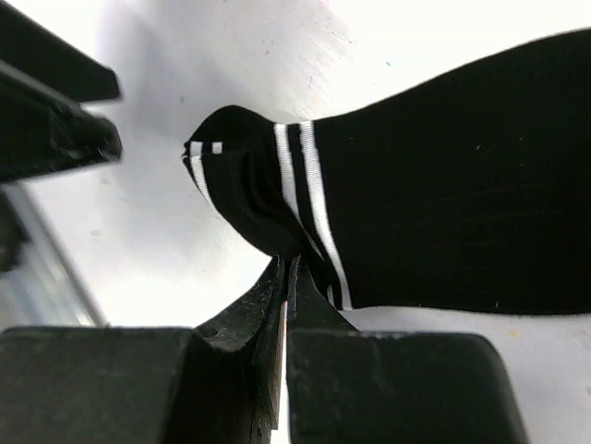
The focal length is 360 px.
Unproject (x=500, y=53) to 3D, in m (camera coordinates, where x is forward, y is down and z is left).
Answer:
(0.106, -0.049, -0.058)

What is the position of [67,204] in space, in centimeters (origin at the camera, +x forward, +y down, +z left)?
(25.9, -1.1, 17.0)

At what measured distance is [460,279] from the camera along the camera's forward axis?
121 mm

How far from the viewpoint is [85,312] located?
0.881 feet

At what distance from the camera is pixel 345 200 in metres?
0.136

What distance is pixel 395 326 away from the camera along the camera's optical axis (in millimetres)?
141

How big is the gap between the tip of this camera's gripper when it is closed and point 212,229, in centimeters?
5.6

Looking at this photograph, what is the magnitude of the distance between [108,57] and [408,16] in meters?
0.174

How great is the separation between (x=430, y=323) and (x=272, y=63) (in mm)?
121

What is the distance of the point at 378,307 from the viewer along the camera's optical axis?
0.144 m

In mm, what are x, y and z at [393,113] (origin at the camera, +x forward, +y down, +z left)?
(124, -36, -31)

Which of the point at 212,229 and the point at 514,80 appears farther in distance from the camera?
the point at 212,229

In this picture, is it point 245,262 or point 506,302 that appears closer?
point 506,302

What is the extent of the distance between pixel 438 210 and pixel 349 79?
58 millimetres

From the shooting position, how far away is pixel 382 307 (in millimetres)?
143

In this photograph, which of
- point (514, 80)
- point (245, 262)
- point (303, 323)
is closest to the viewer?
point (303, 323)

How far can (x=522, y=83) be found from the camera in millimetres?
103

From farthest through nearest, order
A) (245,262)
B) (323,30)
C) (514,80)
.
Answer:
(245,262) → (323,30) → (514,80)

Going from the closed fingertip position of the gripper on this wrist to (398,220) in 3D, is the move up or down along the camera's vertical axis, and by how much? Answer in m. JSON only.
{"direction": "up", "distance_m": 0.018}

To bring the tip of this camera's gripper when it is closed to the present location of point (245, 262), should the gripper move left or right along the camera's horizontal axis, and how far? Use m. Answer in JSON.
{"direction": "left", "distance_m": 0.023}

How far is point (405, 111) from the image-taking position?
0.399ft

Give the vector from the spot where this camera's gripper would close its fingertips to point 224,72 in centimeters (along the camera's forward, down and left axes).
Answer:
(1.6, -8.6, 3.0)

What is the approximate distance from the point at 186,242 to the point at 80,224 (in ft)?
0.355

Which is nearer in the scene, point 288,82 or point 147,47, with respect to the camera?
point 288,82

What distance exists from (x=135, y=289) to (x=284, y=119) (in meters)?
0.154

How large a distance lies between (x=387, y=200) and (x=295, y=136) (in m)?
0.042

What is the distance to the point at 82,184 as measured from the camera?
0.245 metres
